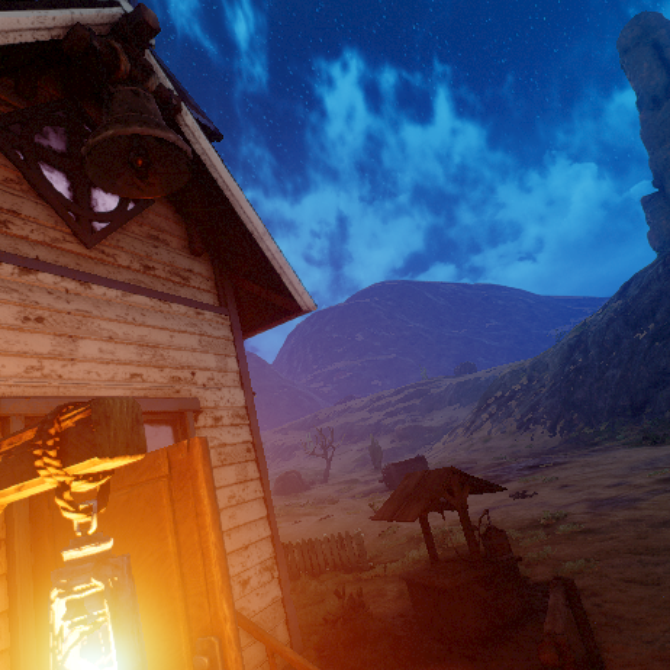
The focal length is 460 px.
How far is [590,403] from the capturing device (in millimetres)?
35689

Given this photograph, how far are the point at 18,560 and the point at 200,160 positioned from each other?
431 centimetres

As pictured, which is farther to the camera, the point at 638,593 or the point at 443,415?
the point at 443,415

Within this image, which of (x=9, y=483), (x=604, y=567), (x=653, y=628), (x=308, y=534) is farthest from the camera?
(x=308, y=534)

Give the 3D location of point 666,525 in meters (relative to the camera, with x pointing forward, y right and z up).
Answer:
(9.70, 6.84, -3.93)

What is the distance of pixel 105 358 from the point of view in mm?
4191

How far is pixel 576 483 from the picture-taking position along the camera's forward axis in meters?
17.3

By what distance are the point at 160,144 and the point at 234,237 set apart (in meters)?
1.57

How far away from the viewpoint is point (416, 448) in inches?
2622

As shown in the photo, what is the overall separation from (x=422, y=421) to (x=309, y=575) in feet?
215

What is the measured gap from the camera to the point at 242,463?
535 cm

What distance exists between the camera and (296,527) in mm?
20872

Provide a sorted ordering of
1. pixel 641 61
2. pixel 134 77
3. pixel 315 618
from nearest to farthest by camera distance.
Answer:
pixel 134 77 < pixel 315 618 < pixel 641 61

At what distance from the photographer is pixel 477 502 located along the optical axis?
18.9 meters

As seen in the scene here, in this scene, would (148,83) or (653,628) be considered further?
(653,628)

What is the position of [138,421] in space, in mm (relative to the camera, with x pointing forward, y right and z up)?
(1110, -470, -204)

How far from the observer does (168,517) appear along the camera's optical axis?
104 inches

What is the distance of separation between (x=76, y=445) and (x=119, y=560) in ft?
0.87

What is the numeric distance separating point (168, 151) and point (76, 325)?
6.29 ft

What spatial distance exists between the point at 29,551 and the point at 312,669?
7.58ft

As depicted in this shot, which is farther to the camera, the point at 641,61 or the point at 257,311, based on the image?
the point at 641,61

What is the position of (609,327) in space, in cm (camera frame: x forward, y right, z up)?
(4037, 2383, 74)

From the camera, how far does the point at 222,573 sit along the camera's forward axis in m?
2.47
